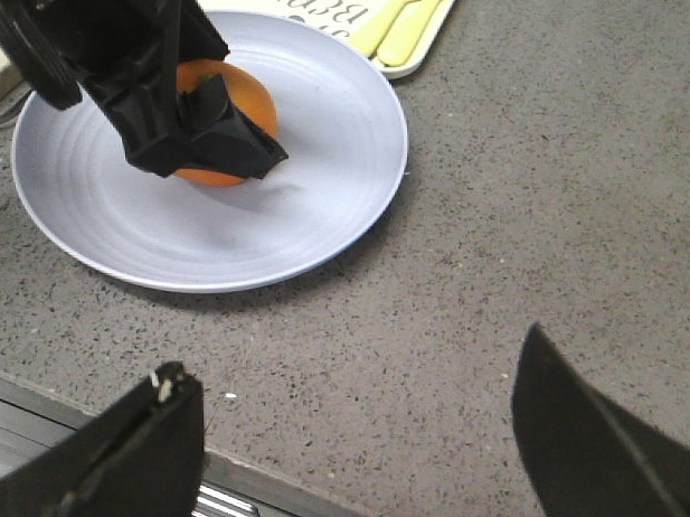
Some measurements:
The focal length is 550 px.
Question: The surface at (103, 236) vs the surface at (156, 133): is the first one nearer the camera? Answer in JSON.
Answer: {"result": false}

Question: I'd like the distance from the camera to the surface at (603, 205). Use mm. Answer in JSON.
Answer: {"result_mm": 357}

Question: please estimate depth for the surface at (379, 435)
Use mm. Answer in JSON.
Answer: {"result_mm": 266}

